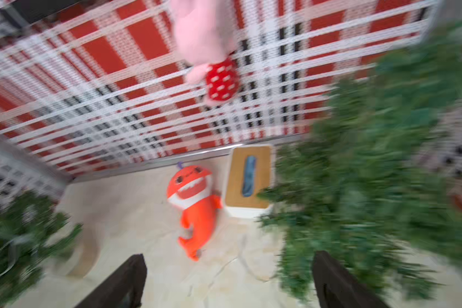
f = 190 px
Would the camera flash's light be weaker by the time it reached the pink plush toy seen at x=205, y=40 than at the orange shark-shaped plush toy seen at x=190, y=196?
no
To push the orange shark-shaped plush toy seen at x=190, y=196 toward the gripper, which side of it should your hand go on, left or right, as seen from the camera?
left
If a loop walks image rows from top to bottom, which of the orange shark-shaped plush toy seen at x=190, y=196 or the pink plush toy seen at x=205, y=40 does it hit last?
the orange shark-shaped plush toy
